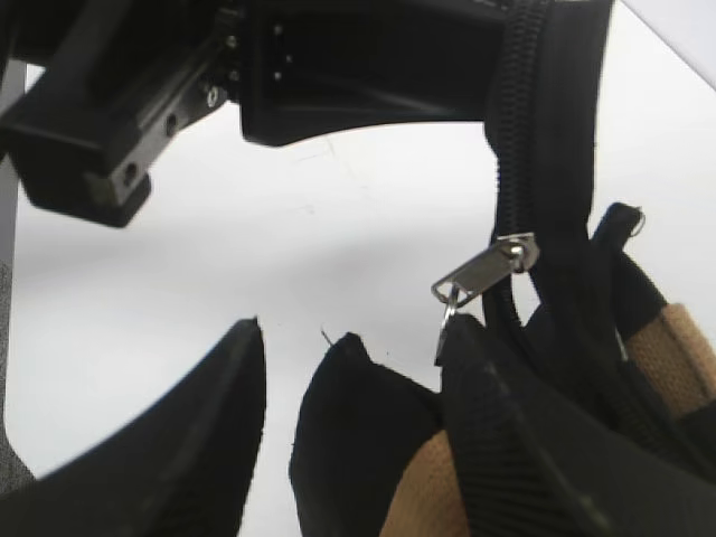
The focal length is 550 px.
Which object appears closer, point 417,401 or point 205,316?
point 417,401

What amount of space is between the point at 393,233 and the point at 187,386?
30.1cm

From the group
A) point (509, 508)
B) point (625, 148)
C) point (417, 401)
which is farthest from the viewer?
point (625, 148)

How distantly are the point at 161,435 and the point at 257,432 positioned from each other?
3.8cm

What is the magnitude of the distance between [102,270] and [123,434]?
1.108 feet

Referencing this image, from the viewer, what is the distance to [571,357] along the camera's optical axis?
141mm

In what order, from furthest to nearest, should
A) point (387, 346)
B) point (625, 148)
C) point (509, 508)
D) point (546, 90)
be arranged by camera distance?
point (625, 148), point (387, 346), point (546, 90), point (509, 508)

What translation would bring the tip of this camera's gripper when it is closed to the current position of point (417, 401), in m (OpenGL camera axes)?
(0.015, -0.011, -0.009)

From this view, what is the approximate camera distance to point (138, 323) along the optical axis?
0.36 m

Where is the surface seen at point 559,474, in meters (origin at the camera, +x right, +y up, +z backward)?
(0.024, -0.027, -0.066)

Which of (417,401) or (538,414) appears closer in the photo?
(538,414)

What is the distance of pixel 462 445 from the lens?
0.348 ft

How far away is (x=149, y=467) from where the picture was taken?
0.224 feet

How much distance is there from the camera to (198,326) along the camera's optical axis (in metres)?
0.35

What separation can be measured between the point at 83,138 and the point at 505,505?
9.1cm

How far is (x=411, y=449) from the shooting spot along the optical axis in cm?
12.9

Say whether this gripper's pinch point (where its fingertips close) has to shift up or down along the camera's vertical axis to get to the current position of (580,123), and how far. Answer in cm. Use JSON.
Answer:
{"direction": "up", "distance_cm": 5.0}

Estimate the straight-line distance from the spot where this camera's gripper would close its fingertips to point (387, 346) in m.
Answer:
0.22

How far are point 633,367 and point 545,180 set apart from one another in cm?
5.9

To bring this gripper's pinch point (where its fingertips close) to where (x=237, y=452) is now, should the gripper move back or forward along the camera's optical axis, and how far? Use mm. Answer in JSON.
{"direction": "back", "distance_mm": 24}

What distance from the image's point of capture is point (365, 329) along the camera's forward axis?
345 mm

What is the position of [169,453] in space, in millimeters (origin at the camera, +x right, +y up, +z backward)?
(-25, -26, -71)

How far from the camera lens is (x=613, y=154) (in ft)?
1.34

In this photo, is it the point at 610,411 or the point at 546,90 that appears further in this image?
the point at 610,411

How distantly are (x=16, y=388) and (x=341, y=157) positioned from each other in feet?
0.87

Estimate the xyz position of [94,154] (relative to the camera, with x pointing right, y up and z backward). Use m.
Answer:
(-0.046, 0.016, -0.096)

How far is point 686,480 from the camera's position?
0.211 ft
